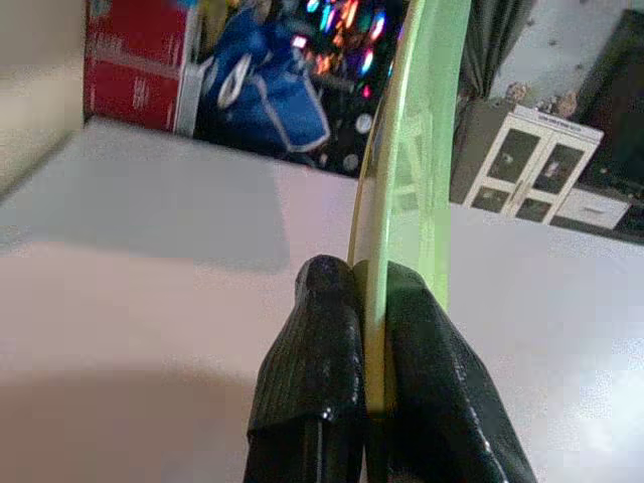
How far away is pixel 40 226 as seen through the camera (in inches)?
15.27

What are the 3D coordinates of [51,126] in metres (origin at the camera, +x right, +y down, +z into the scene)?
(-0.390, -0.162, 0.580)

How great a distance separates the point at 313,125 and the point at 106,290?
0.628 metres

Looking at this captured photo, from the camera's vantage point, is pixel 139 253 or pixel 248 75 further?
pixel 248 75

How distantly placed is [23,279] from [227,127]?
55.0cm

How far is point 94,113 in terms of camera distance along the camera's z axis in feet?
2.298

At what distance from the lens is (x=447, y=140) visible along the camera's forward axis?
199 millimetres

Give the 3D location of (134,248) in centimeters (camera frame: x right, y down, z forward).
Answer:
(-19.0, 0.7, 40.3)

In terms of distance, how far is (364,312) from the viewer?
72 millimetres

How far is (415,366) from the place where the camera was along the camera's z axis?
61 mm

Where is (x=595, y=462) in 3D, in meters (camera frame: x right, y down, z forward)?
(0.223, 0.186, 0.345)

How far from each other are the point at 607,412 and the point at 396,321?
1.505 ft

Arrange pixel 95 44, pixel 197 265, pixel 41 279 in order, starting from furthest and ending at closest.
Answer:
1. pixel 95 44
2. pixel 197 265
3. pixel 41 279

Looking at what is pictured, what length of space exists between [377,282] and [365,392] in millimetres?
19

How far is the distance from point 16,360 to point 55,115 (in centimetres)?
45.6

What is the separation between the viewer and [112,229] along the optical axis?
1.380 feet

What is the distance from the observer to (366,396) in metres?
0.063

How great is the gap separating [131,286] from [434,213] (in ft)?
0.891

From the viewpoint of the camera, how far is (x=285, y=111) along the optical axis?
83.8cm

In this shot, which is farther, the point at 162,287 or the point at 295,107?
the point at 295,107

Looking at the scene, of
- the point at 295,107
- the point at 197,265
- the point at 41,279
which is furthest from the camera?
the point at 295,107

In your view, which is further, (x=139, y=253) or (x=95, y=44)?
(x=95, y=44)

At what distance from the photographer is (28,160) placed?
523mm
